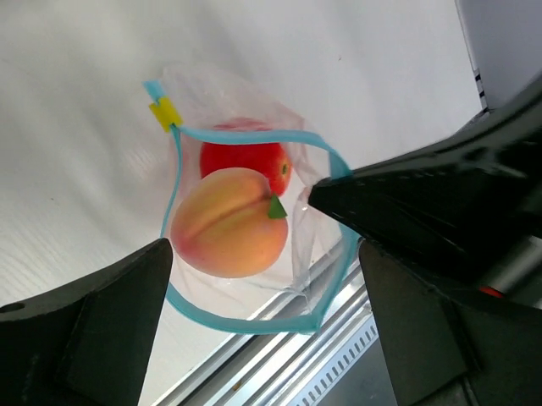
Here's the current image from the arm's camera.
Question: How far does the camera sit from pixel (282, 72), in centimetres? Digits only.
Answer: 35.6

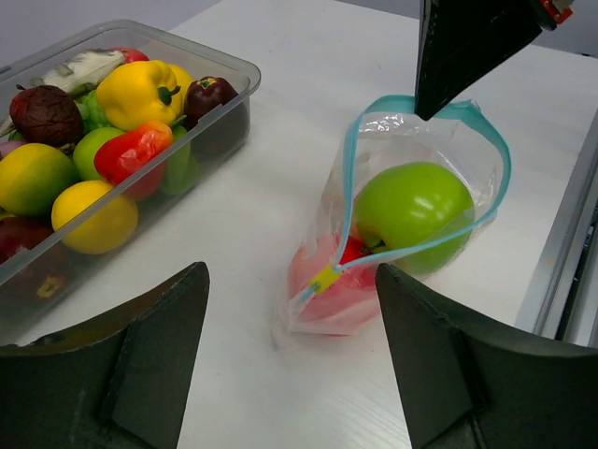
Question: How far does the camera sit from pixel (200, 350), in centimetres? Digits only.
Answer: 31.6

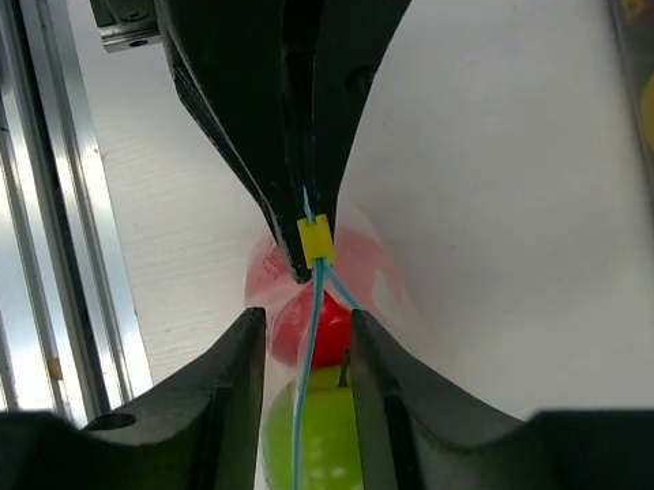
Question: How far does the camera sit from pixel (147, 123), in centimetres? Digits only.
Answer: 34.7

